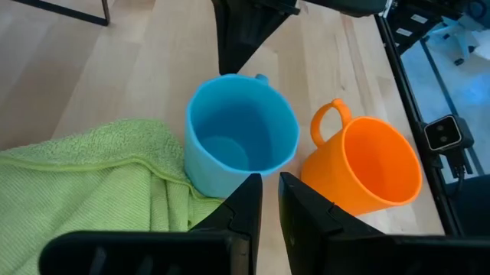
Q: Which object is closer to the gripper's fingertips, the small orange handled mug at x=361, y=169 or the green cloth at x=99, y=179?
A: The green cloth.
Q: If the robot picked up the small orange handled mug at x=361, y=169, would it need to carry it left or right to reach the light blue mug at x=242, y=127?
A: Left.
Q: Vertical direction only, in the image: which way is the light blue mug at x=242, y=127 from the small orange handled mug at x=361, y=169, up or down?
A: Up.
